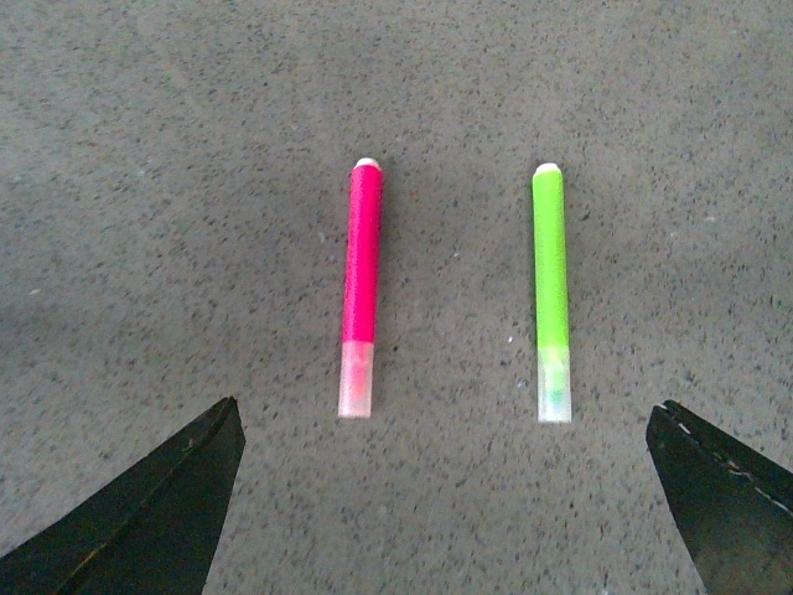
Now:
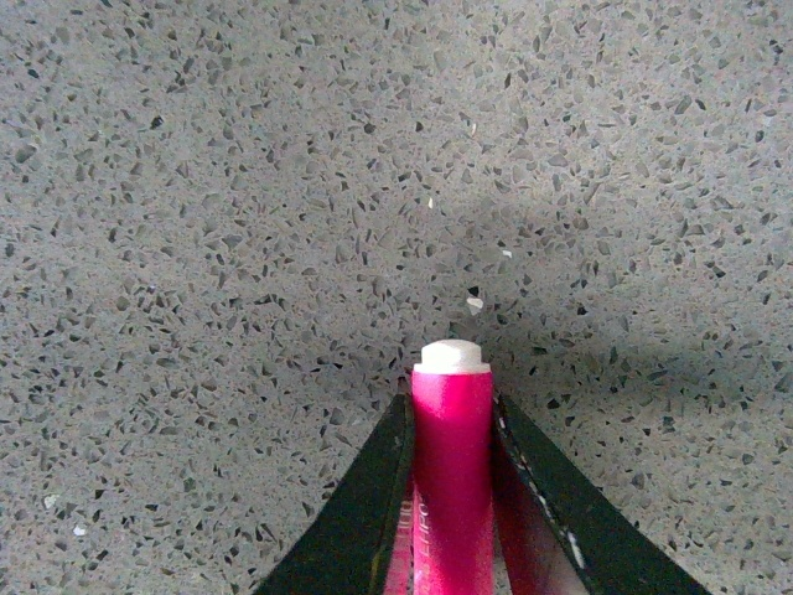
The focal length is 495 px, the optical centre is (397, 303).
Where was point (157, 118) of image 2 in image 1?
[266, 81]
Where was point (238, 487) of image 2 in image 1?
[282, 215]
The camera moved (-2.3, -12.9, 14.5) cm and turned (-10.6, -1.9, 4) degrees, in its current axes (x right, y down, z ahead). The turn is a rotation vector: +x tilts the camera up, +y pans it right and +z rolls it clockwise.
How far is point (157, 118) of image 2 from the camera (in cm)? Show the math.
Same point in image 1: (266, 81)
Lens distortion: small
With the camera's turn undone = (266, 81) rotated by (10.6, 1.9, -4) degrees = (250, -27)
Shift in y = -27 - 118 = -145 px
Pixels from centre = -27 - 303 = -330 px
Depth = (focal length * move down - pixels from centre * move ahead) / shift = (495 * (-12.9) - (-330) * 14.5) / (-145) = (-6385.5 - (-4785)) / (-145) = -1600.5 / (-145) = 11.0 cm
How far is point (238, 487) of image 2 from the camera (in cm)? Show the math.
Same point in image 1: (282, 215)
Lens distortion: small
With the camera's turn undone = (282, 215) rotated by (10.6, 1.9, -4) degrees = (284, 126)
Shift in y = 126 - 487 = -361 px
Pixels from centre = 126 - 303 = -177 px
Depth = (focal length * move down - pixels from centre * move ahead) / shift = (495 * (-12.9) - (-177) * 14.5) / (-361) = (-6385.5 - (-2566.5)) / (-361) = -3819 / (-361) = 10.6 cm
